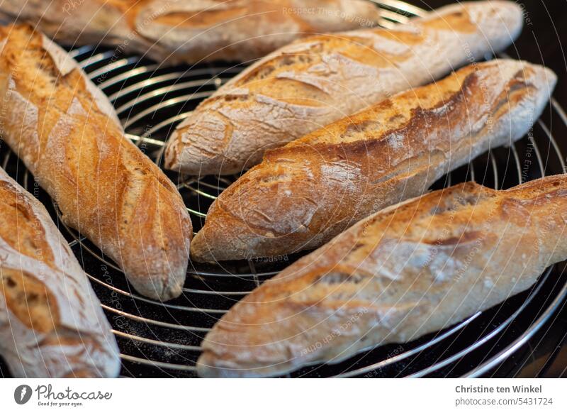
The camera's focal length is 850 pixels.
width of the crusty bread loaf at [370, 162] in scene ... 5.5 cm
